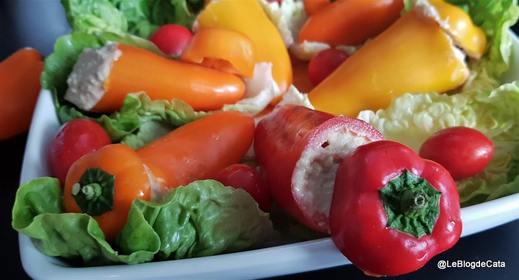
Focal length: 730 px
which of the red cherry tomato at (458, 151) and the green lettuce leaf at (144, 226) does the camera see from farther away
Format: JSON
Answer:
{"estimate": "red cherry tomato"}
is the halved pepper at (148, 76) more distant from the lens than the red stuffed pepper at (393, 209)
Format: JSON
Answer:
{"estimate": true}
Would the yellow pepper body at (392, 68) be more than 400 mm from the camera in this shot? Format: JSON
Answer:
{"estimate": false}
Please report the distance between the lens and the creamy stuffing at (91, 75). In mm, please. Format: JSON
Answer:
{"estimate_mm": 291}
Determine whether point (32, 76) is positioned farther from the camera than point (96, 141). Format: JSON
Answer:
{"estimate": true}
I'd like the distance from the camera to point (169, 95). In mm, please. Format: JSON
Answer:
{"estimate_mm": 298}
Find the distance between point (492, 187) and the camera. In mm, please. Format: JSON
Answer:
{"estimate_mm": 266}
